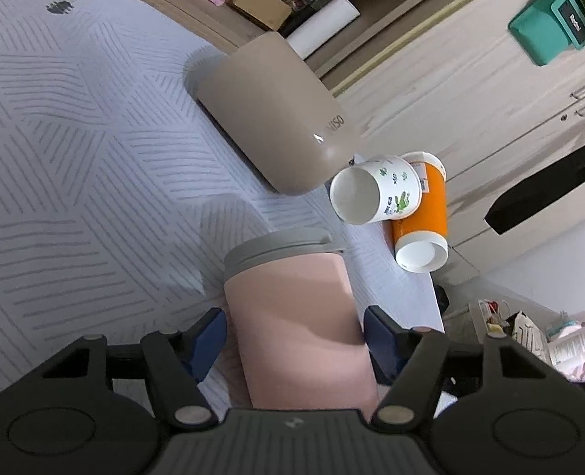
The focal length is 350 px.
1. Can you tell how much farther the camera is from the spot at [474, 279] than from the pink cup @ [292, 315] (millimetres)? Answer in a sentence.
Depth-wise, the spot at [474, 279] exceeds the pink cup @ [292, 315] by 1236 mm.
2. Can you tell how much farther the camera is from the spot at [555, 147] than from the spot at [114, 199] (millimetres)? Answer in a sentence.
Depth-wise, the spot at [555, 147] exceeds the spot at [114, 199] by 536 mm.
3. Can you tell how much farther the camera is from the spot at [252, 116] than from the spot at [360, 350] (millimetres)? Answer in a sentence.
Depth-wise, the spot at [252, 116] exceeds the spot at [360, 350] by 73 mm.
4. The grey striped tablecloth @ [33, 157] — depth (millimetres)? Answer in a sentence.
The estimated depth of the grey striped tablecloth @ [33, 157] from the camera is 125 mm.
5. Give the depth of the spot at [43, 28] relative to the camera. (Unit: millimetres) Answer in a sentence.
From where the picture was taken, the spot at [43, 28] is about 144 mm away.
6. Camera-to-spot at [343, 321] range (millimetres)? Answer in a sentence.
The spot at [343, 321] sits 140 mm from the camera.
